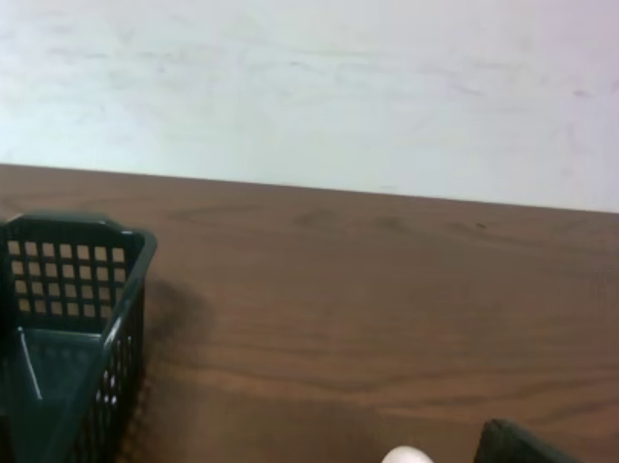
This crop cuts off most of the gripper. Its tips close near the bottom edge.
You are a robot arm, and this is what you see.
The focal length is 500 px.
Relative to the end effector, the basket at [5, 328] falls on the left.
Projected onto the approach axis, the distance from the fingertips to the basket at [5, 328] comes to 23 cm.
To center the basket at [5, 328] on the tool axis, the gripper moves 17 cm to the left and 11 cm down.
